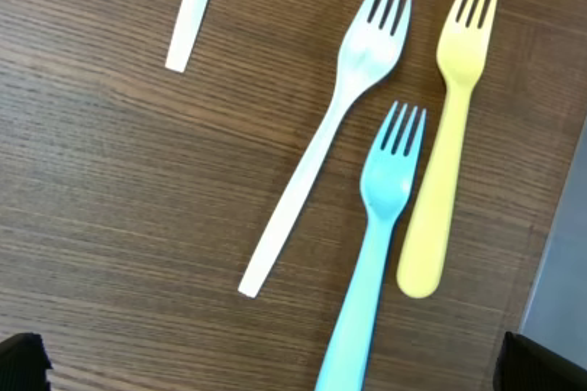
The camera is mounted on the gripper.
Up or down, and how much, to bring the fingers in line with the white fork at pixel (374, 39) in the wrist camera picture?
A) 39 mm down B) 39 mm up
B) 39 mm up
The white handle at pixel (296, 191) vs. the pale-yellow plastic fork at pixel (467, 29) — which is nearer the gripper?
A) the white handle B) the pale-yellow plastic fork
A) the white handle
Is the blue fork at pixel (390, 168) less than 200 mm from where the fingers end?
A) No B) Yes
B) Yes
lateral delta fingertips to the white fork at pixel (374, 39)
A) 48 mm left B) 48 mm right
B) 48 mm right
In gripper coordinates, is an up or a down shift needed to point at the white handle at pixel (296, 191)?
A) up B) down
B) down
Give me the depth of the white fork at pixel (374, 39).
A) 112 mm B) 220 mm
B) 220 mm
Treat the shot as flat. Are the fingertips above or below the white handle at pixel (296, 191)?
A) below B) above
A) below
